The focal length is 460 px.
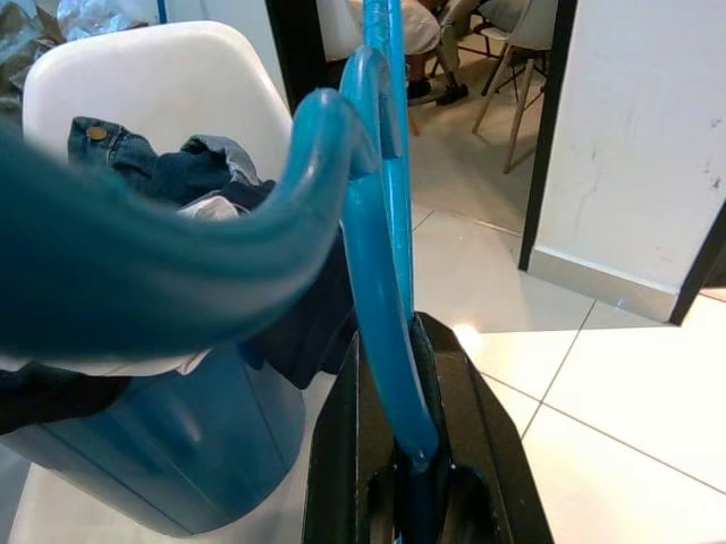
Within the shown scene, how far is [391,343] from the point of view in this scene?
6.3 cm

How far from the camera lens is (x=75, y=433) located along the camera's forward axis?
0.995ft

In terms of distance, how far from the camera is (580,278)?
1086 millimetres

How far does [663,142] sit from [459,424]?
97.6 cm

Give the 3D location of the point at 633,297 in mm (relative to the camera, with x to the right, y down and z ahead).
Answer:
(614, 72, 1031)

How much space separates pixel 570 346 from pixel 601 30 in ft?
2.058

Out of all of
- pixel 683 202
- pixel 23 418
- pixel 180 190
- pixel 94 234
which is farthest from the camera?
pixel 683 202

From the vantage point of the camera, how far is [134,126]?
1.768 feet

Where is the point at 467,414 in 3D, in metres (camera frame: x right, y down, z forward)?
(0.017, 0.023, 0.071)

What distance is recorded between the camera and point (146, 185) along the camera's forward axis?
43.9cm

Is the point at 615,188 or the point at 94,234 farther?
the point at 615,188

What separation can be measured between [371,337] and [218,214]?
269mm

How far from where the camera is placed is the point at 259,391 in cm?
42.4

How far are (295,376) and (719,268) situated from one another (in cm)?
105.8

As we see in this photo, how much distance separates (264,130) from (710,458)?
0.939 m

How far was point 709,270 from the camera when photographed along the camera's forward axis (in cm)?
90.2

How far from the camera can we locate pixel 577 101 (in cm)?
88.7

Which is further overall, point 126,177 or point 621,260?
point 621,260

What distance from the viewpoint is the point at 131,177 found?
0.443 m

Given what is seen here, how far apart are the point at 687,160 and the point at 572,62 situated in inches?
10.87

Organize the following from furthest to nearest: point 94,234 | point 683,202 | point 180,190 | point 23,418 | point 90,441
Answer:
point 683,202 → point 180,190 → point 90,441 → point 23,418 → point 94,234

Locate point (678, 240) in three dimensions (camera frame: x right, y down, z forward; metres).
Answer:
(0.634, -0.049, 0.912)

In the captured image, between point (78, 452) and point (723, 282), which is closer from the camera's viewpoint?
point (78, 452)
